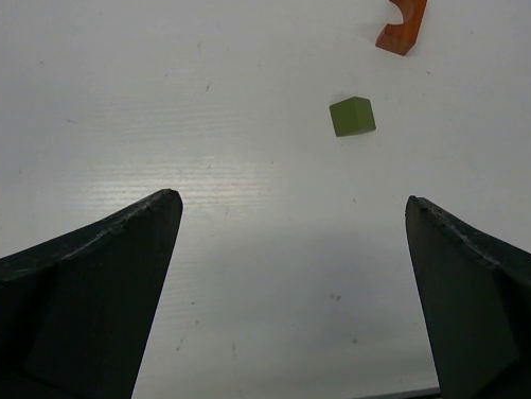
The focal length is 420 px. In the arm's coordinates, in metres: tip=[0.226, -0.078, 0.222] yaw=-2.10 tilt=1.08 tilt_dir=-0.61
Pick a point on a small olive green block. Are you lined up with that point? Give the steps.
Small olive green block: pixel (353, 113)
Spot straight below the gripper: (263, 224)
Error right in the image ≈ 0.074 m
Error up in the image ≈ 0.095 m
Image right, in the arm's axes = (cos(yaw), sin(yaw)) = (cos(-2.10), sin(-2.10)) = (-0.505, -0.863)
Image up, in the arm's axes = (-sin(yaw), cos(yaw)) = (0.863, -0.505)
Move = error right × image right + error up × image up = 0.074 × (-0.505, -0.863) + 0.095 × (0.863, -0.505) = (0.045, -0.112) m
Target = tip + move = (0.226, -0.078) + (0.045, -0.112) = (0.271, -0.190) m
Length of the move = √(0.045² + (-0.112)²) = 0.121 m
Lined up (within 0.02 m)? 0.121 ≥ 0.02, so no
